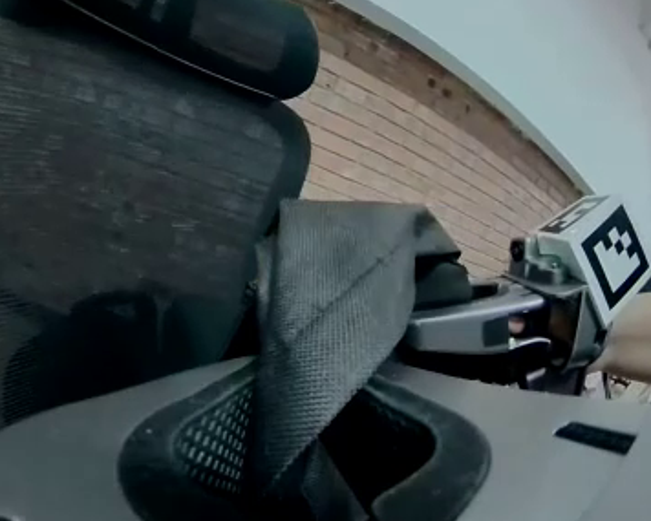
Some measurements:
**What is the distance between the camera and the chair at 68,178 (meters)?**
0.165m

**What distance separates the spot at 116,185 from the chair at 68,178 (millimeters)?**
44mm

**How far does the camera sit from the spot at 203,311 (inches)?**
13.3in

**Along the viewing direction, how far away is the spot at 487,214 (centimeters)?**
112.1cm

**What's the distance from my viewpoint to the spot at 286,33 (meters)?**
0.269m

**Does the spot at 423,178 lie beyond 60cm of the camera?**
yes

